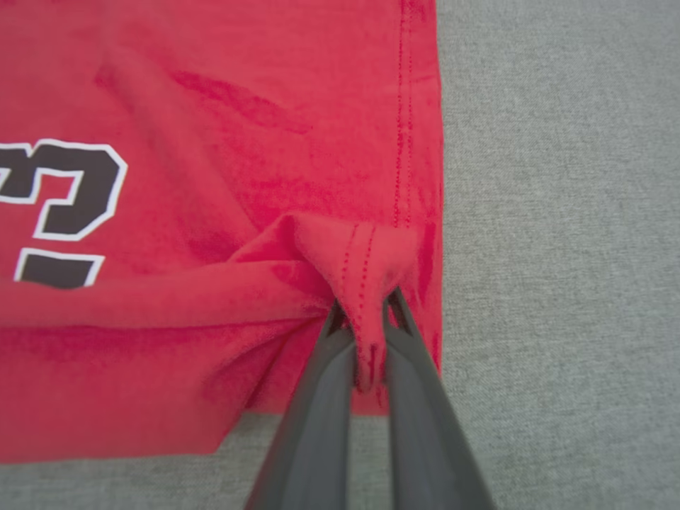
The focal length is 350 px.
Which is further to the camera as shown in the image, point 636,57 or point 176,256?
point 636,57

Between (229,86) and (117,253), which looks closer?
(117,253)

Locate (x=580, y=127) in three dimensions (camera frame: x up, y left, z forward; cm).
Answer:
(6.2, -11.7, 16.2)

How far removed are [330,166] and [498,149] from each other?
7.7 cm

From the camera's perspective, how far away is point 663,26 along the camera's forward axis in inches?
7.69

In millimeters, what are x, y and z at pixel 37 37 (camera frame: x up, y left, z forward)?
(105, 145, 166)

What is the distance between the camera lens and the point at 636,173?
0.155 m

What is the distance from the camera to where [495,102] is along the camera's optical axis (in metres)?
0.165

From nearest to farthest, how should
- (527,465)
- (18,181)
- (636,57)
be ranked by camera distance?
(527,465) → (18,181) → (636,57)

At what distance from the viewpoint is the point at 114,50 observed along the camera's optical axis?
159 millimetres

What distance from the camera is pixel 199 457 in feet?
0.374

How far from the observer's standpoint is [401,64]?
0.533ft

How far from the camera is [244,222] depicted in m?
0.132

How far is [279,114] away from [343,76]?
0.036 meters

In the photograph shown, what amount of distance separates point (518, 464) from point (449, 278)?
68 mm

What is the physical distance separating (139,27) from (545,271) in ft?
0.694

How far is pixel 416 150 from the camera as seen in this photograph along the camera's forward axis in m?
0.147

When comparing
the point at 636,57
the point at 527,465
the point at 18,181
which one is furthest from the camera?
the point at 636,57

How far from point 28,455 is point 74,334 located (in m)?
0.042

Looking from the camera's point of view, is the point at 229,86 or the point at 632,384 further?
the point at 229,86

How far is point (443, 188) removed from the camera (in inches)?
5.55

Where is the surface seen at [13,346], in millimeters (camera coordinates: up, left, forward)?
(-30, 108, 116)

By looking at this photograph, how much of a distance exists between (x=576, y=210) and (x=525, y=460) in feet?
0.338
